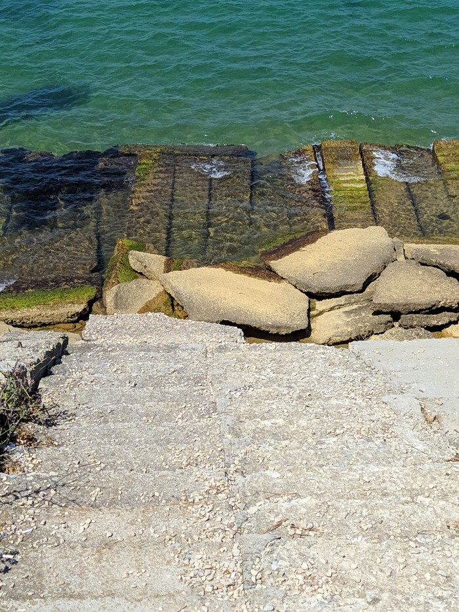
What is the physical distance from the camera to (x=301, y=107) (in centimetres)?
1638

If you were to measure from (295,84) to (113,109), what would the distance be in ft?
15.0

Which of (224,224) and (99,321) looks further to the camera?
(224,224)

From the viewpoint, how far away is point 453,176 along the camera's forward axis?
13.0 m

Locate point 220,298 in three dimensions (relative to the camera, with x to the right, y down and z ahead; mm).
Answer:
(-114, -93, 8836)

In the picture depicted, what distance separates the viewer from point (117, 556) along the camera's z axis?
4879mm

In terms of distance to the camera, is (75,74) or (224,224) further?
(75,74)

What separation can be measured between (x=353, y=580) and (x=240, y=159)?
1019cm

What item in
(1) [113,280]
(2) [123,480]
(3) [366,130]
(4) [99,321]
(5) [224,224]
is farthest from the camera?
(3) [366,130]

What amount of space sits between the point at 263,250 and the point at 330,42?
10.6 meters

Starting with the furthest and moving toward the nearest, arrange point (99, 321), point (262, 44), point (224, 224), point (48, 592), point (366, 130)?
point (262, 44)
point (366, 130)
point (224, 224)
point (99, 321)
point (48, 592)

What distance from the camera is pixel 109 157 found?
14.0 meters

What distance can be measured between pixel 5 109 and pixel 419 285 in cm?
1196

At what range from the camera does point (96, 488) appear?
5.48 meters

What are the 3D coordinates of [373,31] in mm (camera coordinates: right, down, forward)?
(4094, -7815, 19562)

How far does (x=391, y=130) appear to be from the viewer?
50.8 feet

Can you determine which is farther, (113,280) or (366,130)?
(366,130)

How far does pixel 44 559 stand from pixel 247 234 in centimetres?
757

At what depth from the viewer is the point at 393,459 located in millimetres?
5887

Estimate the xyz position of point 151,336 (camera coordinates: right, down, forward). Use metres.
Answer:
(-0.91, 0.35, 8.05)

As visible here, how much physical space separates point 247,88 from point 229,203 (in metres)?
6.10

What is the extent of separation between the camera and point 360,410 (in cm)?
654

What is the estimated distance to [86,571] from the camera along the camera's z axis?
475cm
